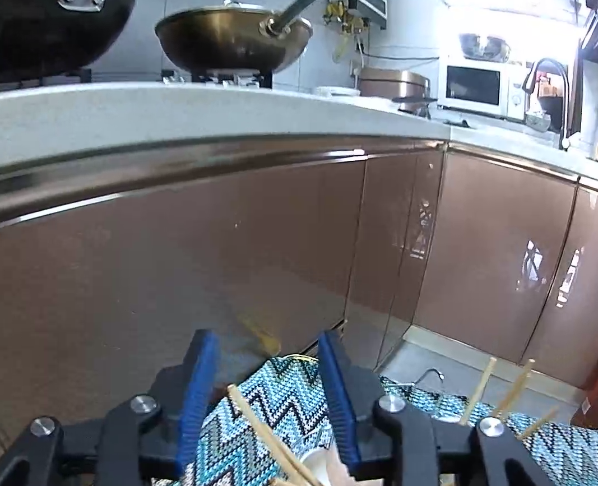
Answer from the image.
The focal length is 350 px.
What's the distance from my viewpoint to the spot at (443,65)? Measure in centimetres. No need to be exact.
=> 135 centimetres.
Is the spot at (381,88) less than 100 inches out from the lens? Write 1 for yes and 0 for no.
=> 1
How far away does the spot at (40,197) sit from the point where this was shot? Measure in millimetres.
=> 174 millimetres.
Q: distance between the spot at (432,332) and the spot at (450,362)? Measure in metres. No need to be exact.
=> 0.14 metres.
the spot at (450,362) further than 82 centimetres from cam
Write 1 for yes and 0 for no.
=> 1
